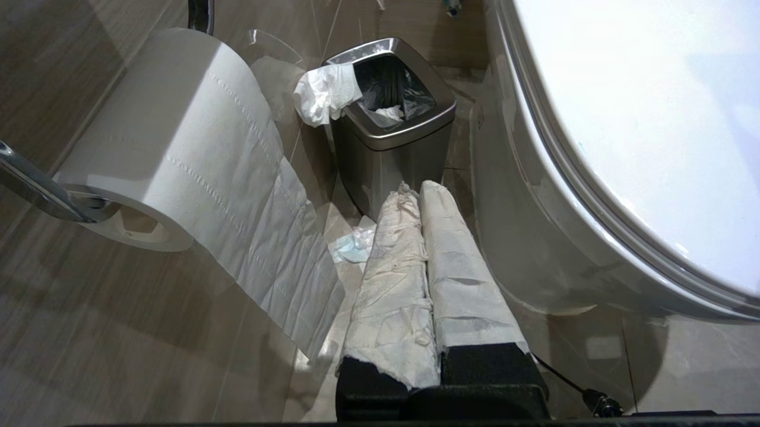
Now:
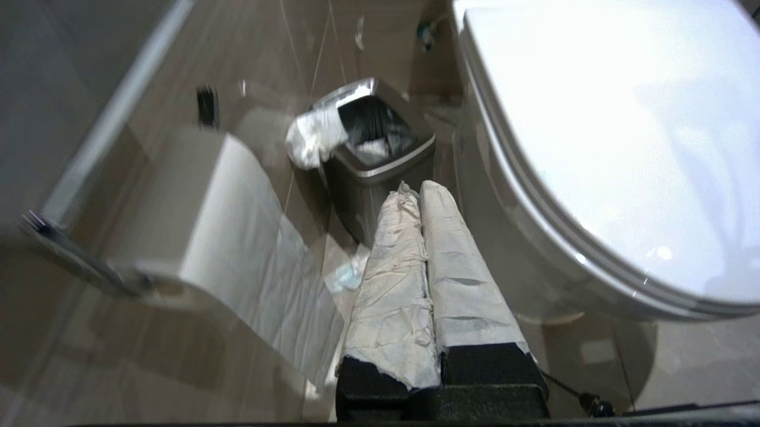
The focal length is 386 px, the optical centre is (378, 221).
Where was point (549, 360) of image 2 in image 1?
[552, 353]
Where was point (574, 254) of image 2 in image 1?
[605, 235]
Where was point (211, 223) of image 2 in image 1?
[192, 143]
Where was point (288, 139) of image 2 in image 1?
[297, 91]
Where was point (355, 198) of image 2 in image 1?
[364, 164]
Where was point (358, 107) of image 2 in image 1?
[375, 68]
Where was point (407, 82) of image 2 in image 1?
[427, 49]
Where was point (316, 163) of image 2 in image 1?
[325, 121]
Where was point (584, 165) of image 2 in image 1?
[628, 137]
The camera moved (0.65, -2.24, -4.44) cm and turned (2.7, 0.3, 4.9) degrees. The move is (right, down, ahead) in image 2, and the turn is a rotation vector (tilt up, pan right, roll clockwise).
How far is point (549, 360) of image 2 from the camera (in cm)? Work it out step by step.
Same point in image 1: (552, 353)
Lens distortion: small
Corrected for the turn = (552, 353) rotated by (-2.7, -0.3, -4.9) degrees = (564, 358)
Disparity in x = 564 - 549 = 15 px
Pixels from centre = 564 - 378 = 186 px
Depth = (focal length × move right - pixels from centre × move ahead) / disparity = (386 × 0.65 - 186 × (-4.44)) / 15 = (250.9 - (-825.84)) / 15 = 1076.74 / 15 = 71.8 cm
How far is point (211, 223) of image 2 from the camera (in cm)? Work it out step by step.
Same point in image 1: (192, 143)
Lens distortion: small
Corrected for the turn = (192, 143) rotated by (-2.7, -0.3, -4.9) degrees = (186, 178)
Disparity in y = 178 - 223 = -45 px
Pixels from centre = 178 - 221 = -43 px
Depth = (focal length × move down - pixels from centre × move ahead) / disparity = (386 × (-2.24) - (-43) × (-4.44)) / (-45) = (-864.64 - 190.92) / (-45) = -1055.56 / (-45) = 23.5 cm
